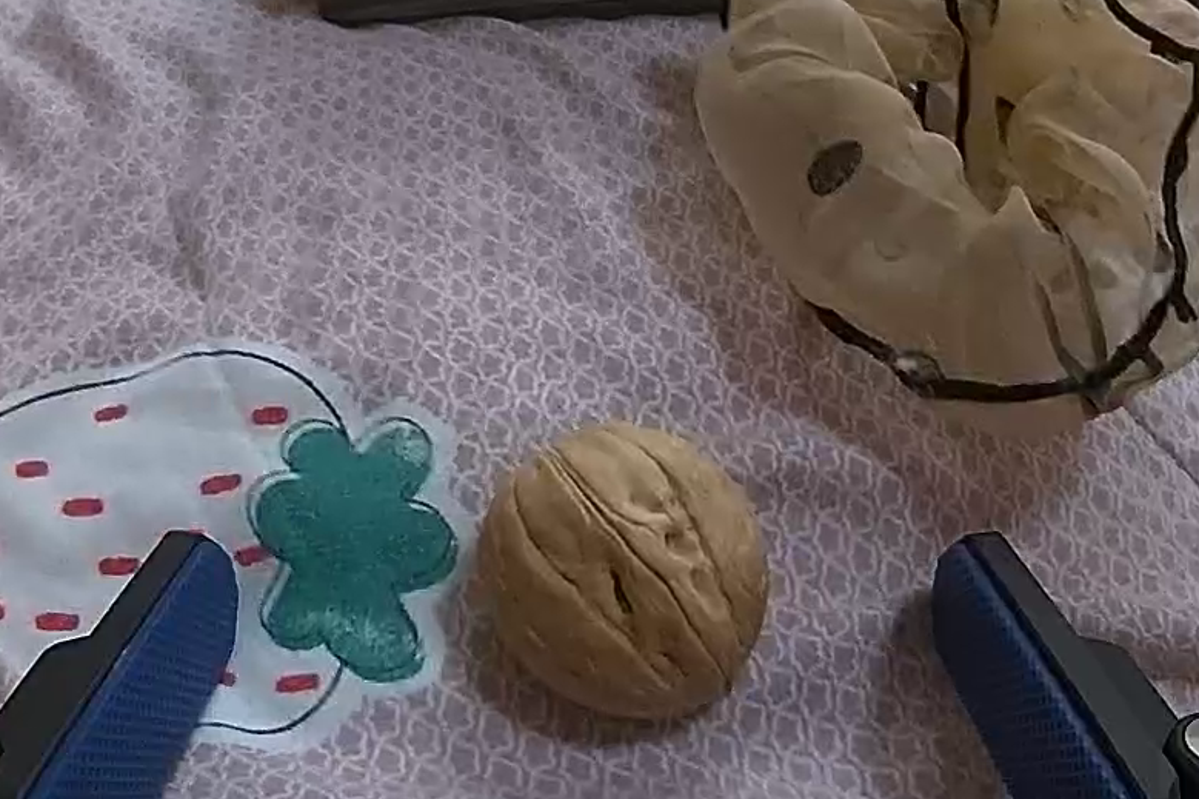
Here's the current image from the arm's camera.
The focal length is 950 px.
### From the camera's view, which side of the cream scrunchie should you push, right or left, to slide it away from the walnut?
left

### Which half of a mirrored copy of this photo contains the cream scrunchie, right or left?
left

